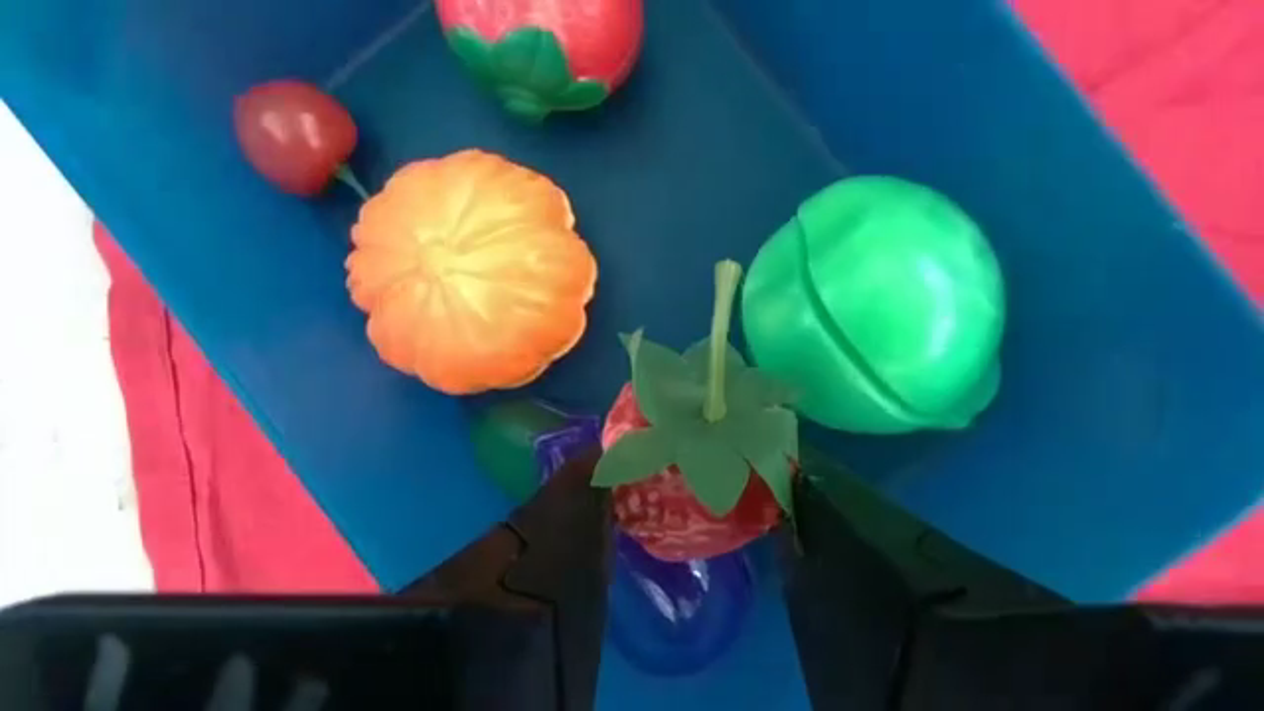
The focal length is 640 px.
Tell me how wide the orange fruit near column 471, row 271 is. Give it in mm. No need to be exact. Return JSON. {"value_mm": 44}
Tell me how far into the scene the stem near column 721, row 340 sits, measured from the camera. Give it in mm. No need to be exact. Return JSON. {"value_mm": 98}
please estimate depth for the orange fruit near column 471, row 271
Give it in mm. No need to be exact. Return JSON. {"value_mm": 121}
What's the 3D distance the small cherry near column 299, row 135 to the stem near column 721, row 340 (mm)? No need to be exact. Return JSON. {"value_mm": 105}
Estimate the camera's range to the small cherry near column 299, row 135. Give it in mm. No need to be exact. Return JSON. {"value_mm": 138}
